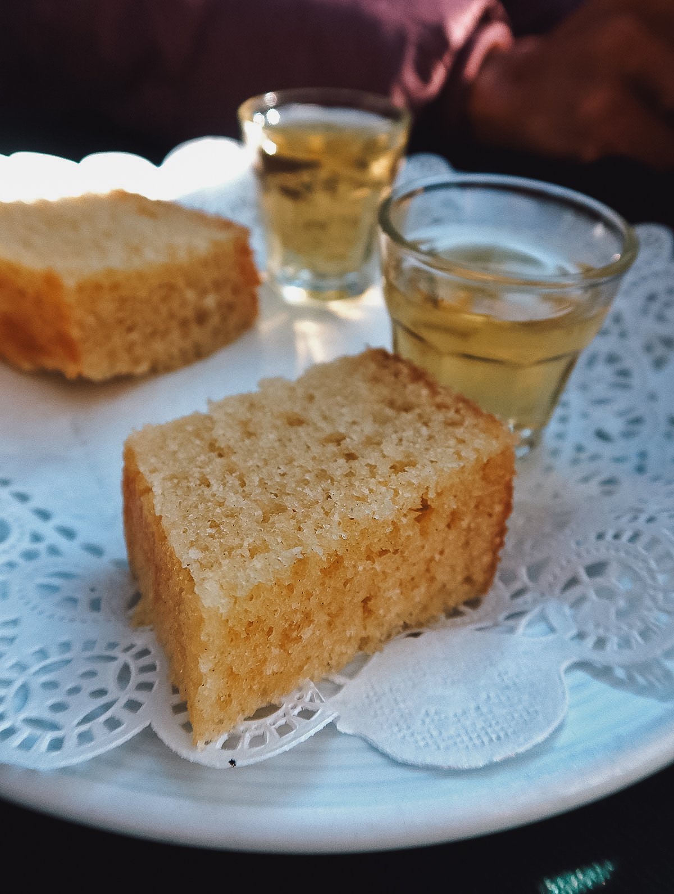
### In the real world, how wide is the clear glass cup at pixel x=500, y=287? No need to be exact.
About 5 cm.

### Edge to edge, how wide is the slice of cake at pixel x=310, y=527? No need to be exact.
Looks like 5 cm.

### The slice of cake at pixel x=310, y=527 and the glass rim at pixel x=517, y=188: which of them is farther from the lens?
It would be the glass rim.

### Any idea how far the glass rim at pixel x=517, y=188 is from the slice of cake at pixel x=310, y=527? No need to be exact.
12 cm

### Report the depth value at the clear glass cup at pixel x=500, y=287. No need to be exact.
Depth: 24 cm.

